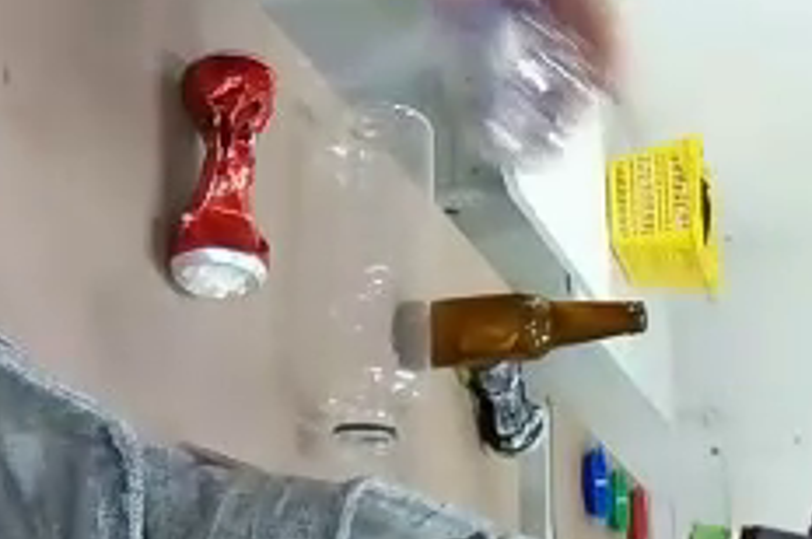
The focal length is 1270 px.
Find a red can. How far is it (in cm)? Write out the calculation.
Location: (225, 169)
Endpoints: (214, 299), (224, 55)
Size in pixels = √((224 - 214)² + (299 - 55)²) = 244 px
True size ≈ 13.0 cm
Distance = focal length × true size / size in pixels = 1270 × 13.0 / 244 = 67.7 cm
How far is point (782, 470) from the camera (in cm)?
362.2
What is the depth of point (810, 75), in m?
2.81
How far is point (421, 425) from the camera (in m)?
1.02
